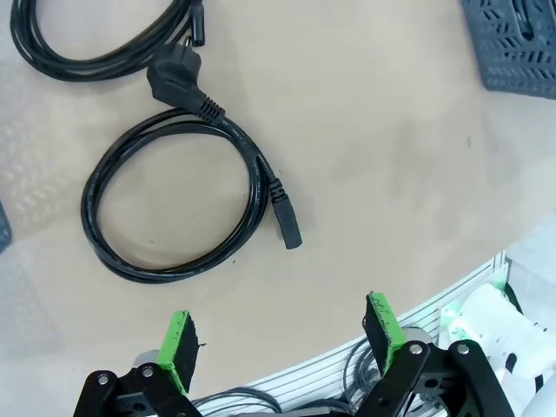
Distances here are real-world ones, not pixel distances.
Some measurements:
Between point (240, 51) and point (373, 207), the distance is 19.3 cm.
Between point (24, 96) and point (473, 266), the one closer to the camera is point (24, 96).
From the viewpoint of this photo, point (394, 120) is 28.3 cm away.
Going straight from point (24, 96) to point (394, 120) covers 34.0 cm.
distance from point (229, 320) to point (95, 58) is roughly 26.7 cm
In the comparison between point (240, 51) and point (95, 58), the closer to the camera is point (95, 58).
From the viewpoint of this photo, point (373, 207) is 30.4 cm away.
